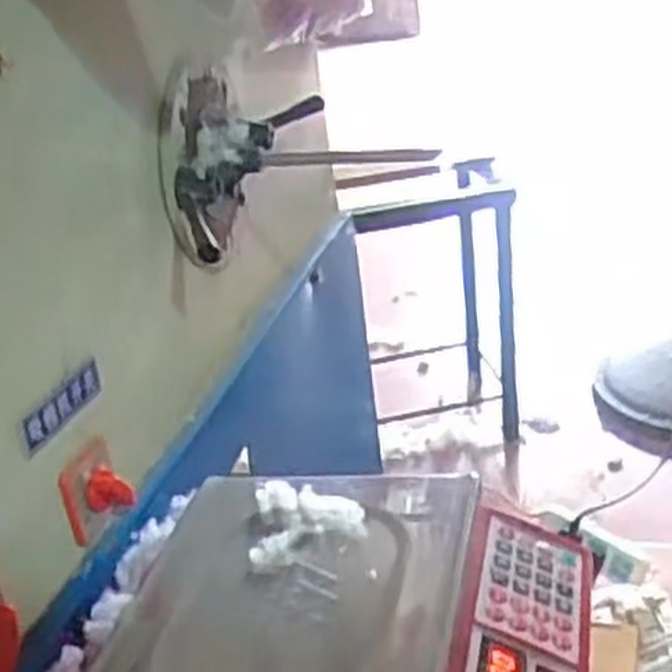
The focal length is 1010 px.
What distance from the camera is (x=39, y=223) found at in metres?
0.672

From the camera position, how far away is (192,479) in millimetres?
1876

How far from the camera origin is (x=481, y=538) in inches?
29.21

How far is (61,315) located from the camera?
0.707 metres

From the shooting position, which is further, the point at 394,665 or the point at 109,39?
the point at 109,39

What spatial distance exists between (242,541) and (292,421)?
114.7cm

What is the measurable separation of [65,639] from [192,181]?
14.79 inches

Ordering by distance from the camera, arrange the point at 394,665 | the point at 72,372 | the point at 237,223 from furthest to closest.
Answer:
1. the point at 237,223
2. the point at 72,372
3. the point at 394,665

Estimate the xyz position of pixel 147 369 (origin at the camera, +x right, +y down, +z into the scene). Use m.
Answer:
(-0.149, 0.027, 0.817)

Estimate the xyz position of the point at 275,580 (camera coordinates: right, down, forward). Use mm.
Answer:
(-40, 167, 696)

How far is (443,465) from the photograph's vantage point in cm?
179.0

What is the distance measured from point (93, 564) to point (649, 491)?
1.017 metres

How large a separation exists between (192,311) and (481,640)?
15.28 inches

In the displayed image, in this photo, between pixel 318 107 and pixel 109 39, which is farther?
pixel 318 107

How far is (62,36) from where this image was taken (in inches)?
27.83

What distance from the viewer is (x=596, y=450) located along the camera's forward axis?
1.736m

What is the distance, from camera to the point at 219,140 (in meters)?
0.889

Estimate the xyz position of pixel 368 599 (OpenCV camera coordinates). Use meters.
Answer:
(0.022, 0.175, 0.671)

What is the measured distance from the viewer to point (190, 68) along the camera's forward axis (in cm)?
91.0

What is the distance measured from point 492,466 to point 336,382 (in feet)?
1.060

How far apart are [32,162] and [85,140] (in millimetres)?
98

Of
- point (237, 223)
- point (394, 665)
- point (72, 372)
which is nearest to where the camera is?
point (394, 665)

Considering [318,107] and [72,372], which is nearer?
[72,372]
